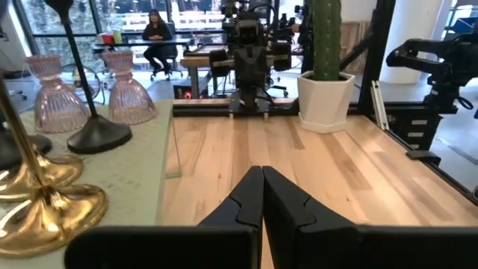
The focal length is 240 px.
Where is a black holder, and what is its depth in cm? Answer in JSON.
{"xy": [103, 134], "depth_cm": 27.4}
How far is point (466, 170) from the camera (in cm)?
197.8
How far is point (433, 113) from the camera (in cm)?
76.6
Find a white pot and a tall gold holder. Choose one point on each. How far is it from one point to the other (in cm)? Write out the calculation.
White pot: at (324, 96), depth ≈ 61.8 cm
Tall gold holder: at (63, 210), depth ≈ 16.9 cm
Gap across the image ≈ 37.4 cm
Depth gap = 61.8 - 16.9 = 44.9 cm
Distance = √(gap across the image² + depth gap²) = √(37.4² + 44.9²) = 58.4 cm
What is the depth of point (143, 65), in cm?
451.6
